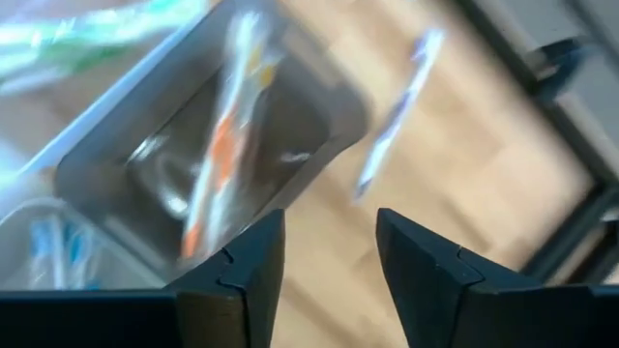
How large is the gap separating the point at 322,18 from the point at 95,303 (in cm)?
32.1

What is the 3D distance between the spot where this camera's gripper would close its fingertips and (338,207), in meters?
0.211

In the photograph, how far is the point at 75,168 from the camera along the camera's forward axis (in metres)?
0.217

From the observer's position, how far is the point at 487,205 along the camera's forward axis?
1.130 ft

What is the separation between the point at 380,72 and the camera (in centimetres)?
31.9

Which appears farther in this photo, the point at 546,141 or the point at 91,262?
the point at 546,141

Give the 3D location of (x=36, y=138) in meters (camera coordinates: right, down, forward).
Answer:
(-0.236, -0.028, 0.271)

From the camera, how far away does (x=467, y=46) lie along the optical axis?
33.2 centimetres

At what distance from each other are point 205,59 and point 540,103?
33.8cm

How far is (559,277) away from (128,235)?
44.3 cm

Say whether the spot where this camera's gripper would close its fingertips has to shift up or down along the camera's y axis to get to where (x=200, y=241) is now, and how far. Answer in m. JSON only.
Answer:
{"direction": "down", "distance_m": 0.037}

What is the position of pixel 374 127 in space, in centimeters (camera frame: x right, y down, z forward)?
(6.8, -4.4, 32.0)

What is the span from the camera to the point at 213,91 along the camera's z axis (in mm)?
292

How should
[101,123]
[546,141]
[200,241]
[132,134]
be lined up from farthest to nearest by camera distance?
1. [546,141]
2. [132,134]
3. [200,241]
4. [101,123]

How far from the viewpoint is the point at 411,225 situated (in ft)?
0.292

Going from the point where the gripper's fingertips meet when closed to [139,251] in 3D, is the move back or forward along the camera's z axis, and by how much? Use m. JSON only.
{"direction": "forward", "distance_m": 0.119}

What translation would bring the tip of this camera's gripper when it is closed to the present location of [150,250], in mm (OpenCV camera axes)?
(-131, 43, 132)

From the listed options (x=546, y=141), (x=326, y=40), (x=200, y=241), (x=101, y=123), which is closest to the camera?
(x=101, y=123)

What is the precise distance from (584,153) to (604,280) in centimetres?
14.6

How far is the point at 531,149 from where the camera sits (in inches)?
13.76

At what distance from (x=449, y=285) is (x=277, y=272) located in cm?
4.6

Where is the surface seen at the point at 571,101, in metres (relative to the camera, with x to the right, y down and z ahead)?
(0.281, -0.073, 0.333)

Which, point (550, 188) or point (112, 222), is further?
point (550, 188)

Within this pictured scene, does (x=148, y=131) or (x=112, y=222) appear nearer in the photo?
(x=112, y=222)

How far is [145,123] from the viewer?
0.922 ft

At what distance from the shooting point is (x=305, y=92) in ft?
1.005

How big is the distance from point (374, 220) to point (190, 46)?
0.756 ft
